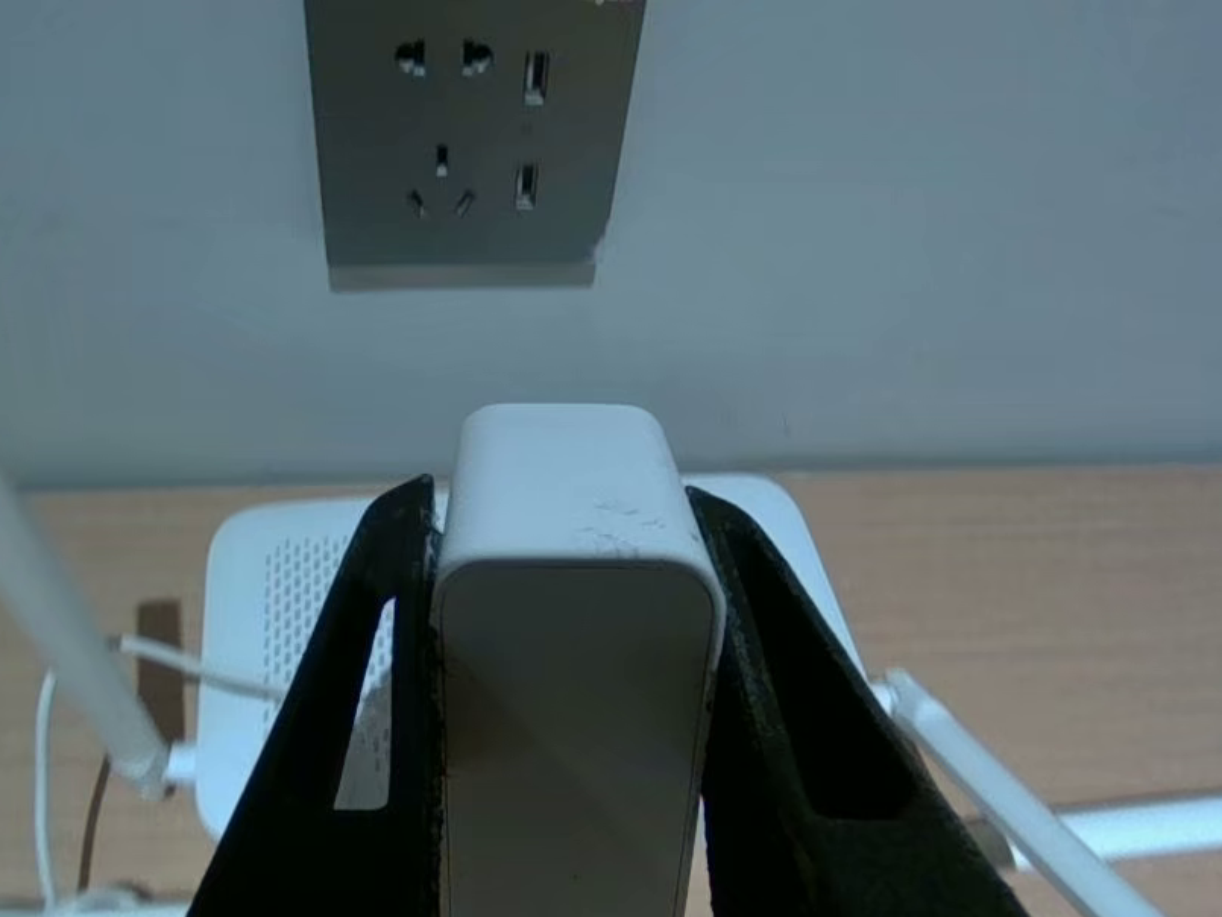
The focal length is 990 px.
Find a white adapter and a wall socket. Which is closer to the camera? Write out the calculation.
White adapter: pixel (576, 601), depth ≈ 8.7 cm
Wall socket: pixel (468, 88), depth ≈ 24.8 cm
Comparison: 8.7 < 24.8
Closer: white adapter
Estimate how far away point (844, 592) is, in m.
0.35
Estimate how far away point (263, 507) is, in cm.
32.8
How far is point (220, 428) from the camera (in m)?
0.33
